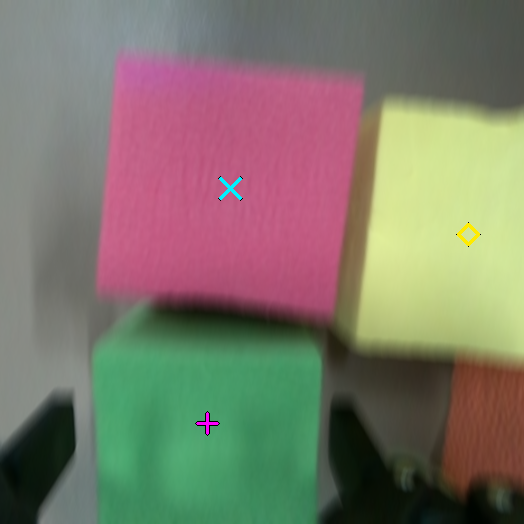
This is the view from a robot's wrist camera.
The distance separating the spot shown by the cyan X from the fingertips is 99 mm.
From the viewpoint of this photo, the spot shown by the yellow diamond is 107 mm away.
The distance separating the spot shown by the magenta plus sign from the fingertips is 63 mm.
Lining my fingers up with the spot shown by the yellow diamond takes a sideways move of 70 mm to the right.
